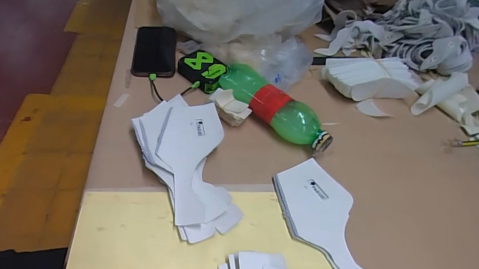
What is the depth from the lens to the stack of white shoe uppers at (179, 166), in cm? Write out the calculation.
Opposite edges: (164, 100), (211, 237)
True size parallel to the image plane ~ 20.3 cm
Apparent size = sqrt((211 - 164)**2 + (237 - 100)**2) = 145 px
Focal length ~ 290 px
Depth = focal length * true size / apparent size = 290 * 20.3 / 145 = 40.6 cm
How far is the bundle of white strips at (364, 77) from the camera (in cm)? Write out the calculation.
Opposite edges: (324, 79), (414, 74)
True size parallel to the image plane ~ 17.2 cm
Apparent size = sqrt((414 - 324)**2 + (79 - 74)**2) = 90 px
Depth = focal length * true size / apparent size = 290 * 17.2 / 90 = 55.4 cm
